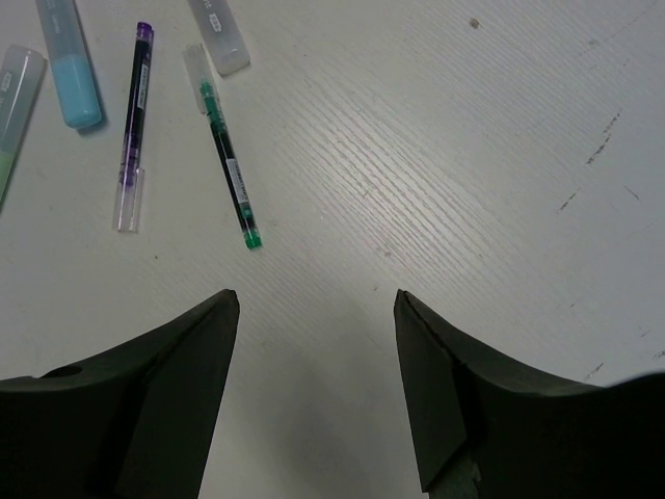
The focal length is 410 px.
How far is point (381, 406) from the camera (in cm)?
25.6
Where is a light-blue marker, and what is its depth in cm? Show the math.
Pixel: (70, 64)
Edges: (50, 66), (86, 58)
Span in the image = √((86 - 50)² + (66 - 58)²) = 37 px
Actual span ≈ 2.4 cm
Distance = focal length · actual span / span in the image = 410 · 2.4 / 37 = 26.6 cm
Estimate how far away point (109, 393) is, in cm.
6.6
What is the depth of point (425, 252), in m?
0.257
